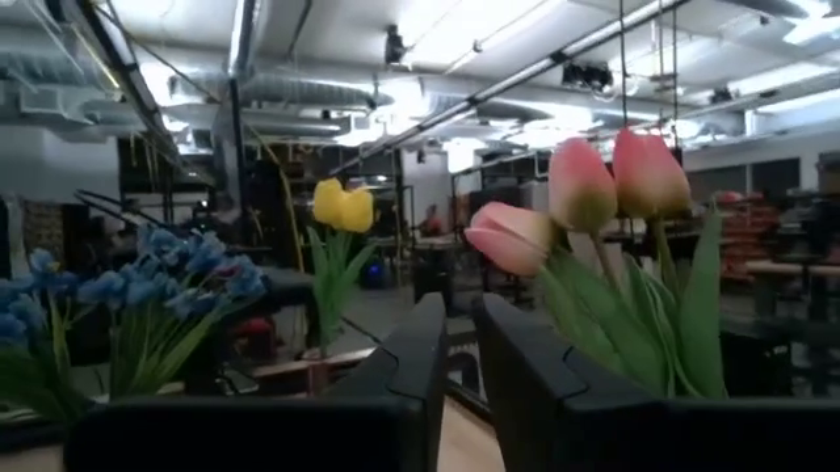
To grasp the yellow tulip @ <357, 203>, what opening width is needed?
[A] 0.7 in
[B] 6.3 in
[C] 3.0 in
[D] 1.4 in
[D] 1.4 in
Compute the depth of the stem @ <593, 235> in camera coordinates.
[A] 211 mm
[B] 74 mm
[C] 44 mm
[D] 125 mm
[A] 211 mm
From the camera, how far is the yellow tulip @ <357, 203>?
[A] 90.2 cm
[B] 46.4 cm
[B] 46.4 cm
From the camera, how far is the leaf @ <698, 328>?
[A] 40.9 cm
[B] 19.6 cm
[B] 19.6 cm
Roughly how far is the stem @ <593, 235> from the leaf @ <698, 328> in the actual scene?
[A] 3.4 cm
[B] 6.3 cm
[B] 6.3 cm
